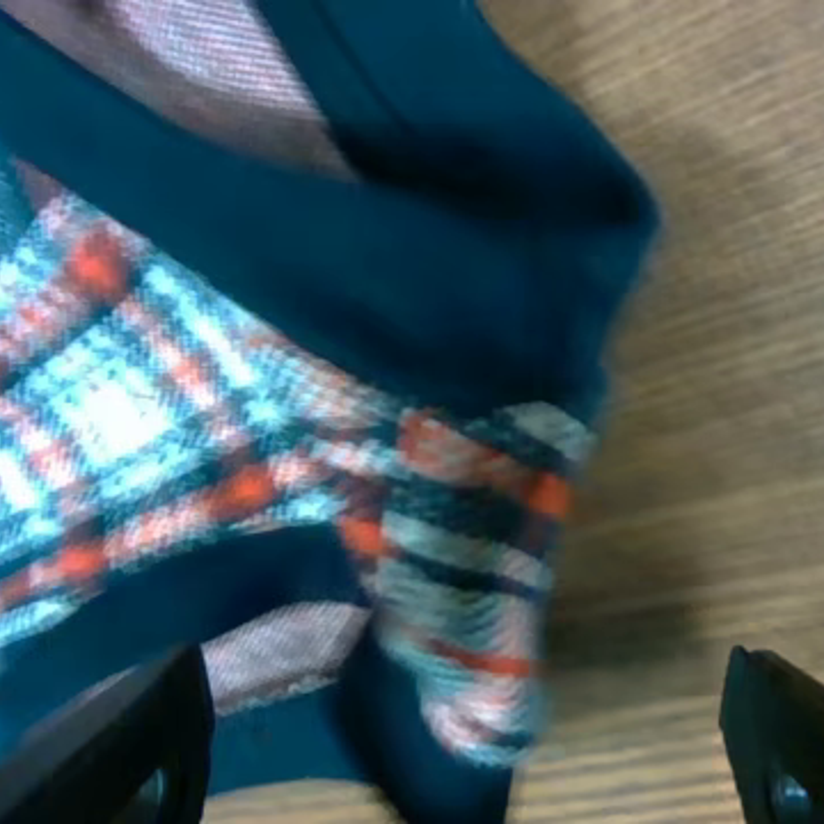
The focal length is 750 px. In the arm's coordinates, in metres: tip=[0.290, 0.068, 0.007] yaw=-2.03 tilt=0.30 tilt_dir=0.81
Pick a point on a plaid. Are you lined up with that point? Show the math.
Plaid: at (42, 420)
Where the gripper would land: (483, 682)
Error right in the image ≈ -0.083 m
Error up in the image ≈ 0.020 m
Image right, in the arm's axes = (cos(yaw), sin(yaw)) = (cos(-2.03), sin(-2.03)) = (-0.443, -0.896)
Image up, in the arm's axes = (-sin(yaw), cos(yaw)) = (0.896, -0.443)
Move = error right · image right + error up · image up = -0.083 · (-0.443, -0.896) + 0.020 · (0.896, -0.443) = (0.055, 0.066) m
Goal = tip + move = (0.290, 0.068) + (0.055, 0.066) = (0.345, 0.134) m
Distance to move = √(0.055² + 0.066²) = 0.086 m
Lined up (within 0.02 m)? 0.086 ≥ 0.02, so no
